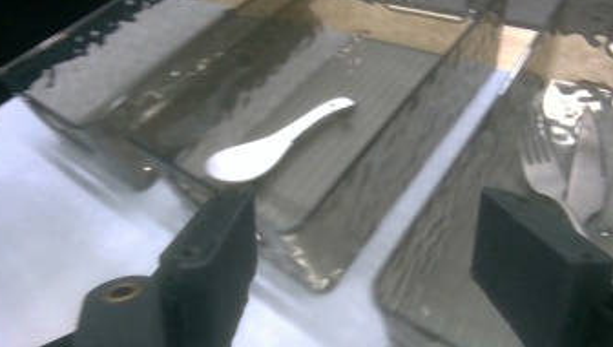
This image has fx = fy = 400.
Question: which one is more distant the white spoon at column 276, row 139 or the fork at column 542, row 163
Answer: The white spoon.

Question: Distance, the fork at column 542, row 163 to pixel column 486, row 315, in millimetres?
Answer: Approximately 118mm.

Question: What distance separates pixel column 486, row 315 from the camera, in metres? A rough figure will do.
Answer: Approximately 0.21m.

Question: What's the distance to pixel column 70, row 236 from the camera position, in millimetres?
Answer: Approximately 323mm.

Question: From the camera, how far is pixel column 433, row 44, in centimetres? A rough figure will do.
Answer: Approximately 37cm.

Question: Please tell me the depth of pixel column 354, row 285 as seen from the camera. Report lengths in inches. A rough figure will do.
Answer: Approximately 9in.

